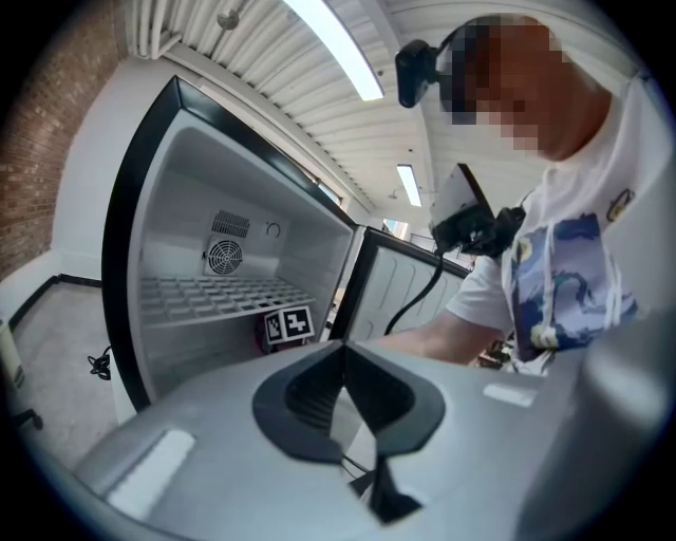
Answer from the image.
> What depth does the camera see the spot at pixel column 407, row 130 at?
Estimated at 1.462 meters.
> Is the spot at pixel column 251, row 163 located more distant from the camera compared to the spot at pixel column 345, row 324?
No
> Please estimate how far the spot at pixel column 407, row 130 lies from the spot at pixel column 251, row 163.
Roughly 2.200 meters.
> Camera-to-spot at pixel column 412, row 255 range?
Close to 0.371 meters.
